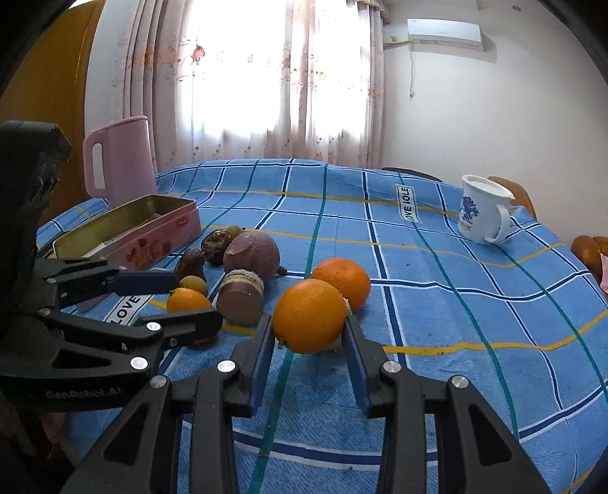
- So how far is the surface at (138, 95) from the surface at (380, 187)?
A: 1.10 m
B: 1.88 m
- A
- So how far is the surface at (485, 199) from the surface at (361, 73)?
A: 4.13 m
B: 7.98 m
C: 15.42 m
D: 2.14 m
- D
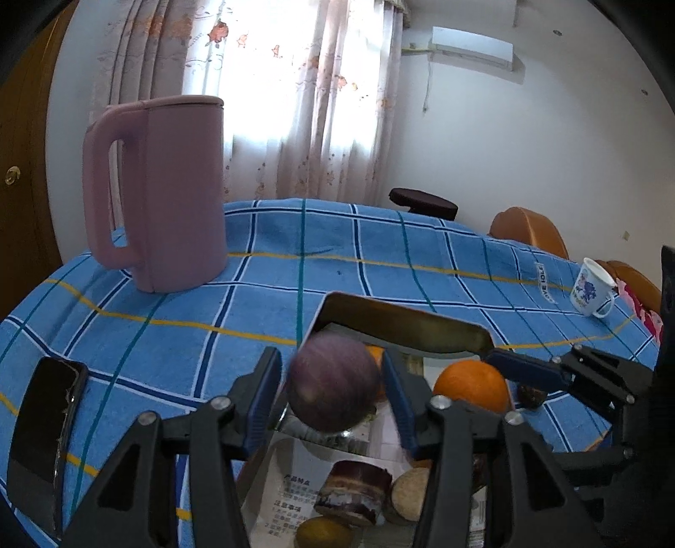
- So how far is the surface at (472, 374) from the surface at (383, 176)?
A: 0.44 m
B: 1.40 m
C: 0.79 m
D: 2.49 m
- D
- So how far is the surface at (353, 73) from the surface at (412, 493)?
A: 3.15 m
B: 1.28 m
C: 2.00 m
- C
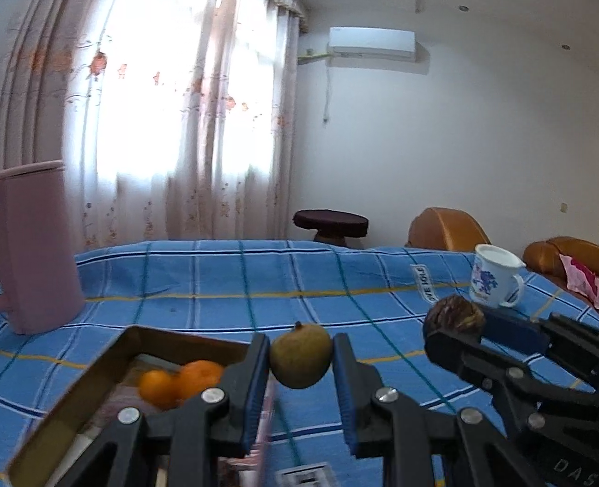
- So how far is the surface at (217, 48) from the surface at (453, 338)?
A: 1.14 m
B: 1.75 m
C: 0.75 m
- B
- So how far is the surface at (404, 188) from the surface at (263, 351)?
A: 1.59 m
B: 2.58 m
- B
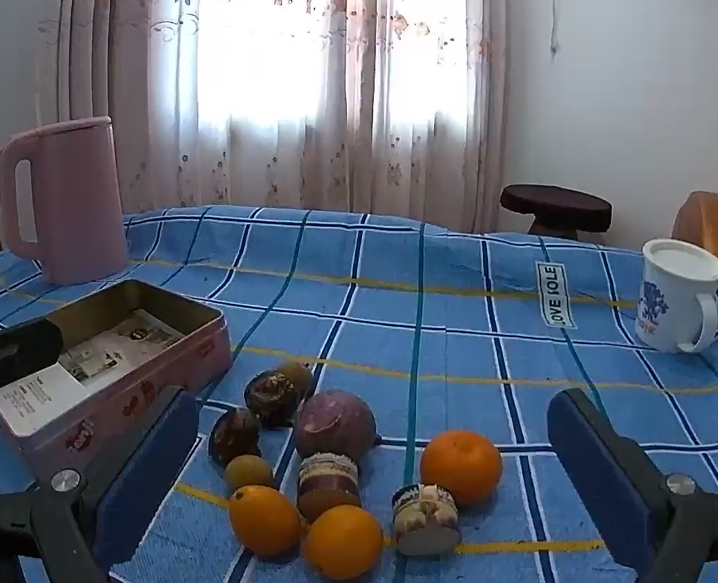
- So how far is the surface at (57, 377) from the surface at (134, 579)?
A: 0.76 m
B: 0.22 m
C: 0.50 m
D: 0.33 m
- B
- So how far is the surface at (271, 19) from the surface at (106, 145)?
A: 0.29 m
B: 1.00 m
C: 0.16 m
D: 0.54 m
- B
